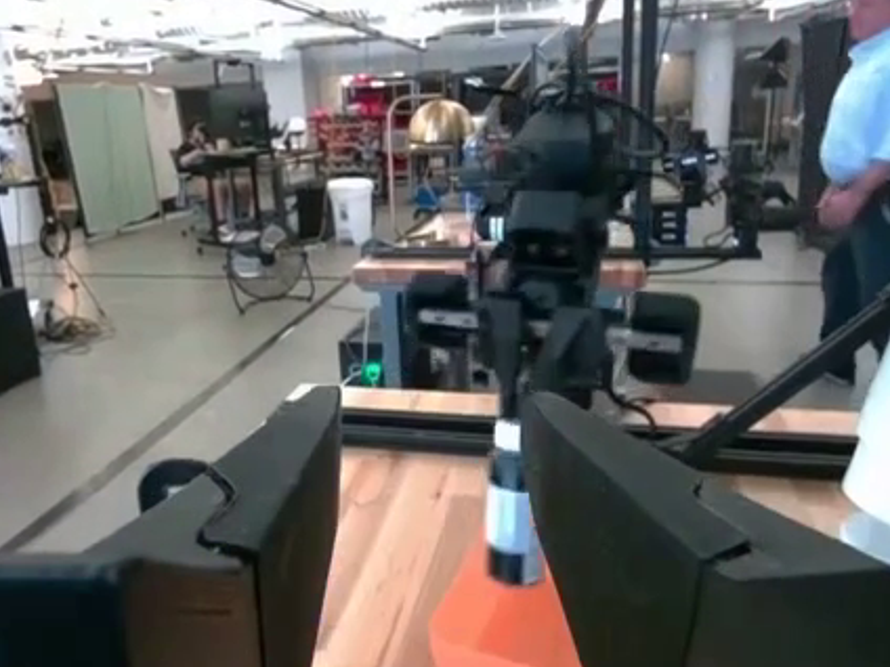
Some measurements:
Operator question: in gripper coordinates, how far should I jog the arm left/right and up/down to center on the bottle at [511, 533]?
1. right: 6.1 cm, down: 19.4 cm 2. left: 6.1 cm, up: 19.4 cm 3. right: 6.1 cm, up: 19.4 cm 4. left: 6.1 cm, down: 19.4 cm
1
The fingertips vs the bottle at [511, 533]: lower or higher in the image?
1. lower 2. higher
2
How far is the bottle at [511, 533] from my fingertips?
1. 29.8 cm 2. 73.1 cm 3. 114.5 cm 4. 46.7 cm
1
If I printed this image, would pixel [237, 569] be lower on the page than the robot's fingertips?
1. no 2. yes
2
